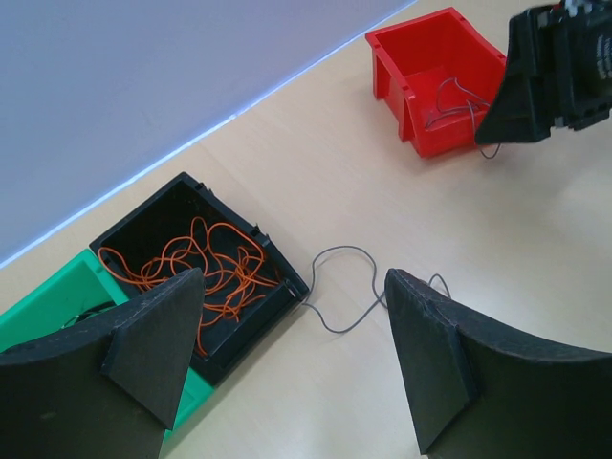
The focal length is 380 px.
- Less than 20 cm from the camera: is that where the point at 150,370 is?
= Yes.
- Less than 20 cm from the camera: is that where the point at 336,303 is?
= No.
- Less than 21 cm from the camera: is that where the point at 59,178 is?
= No.
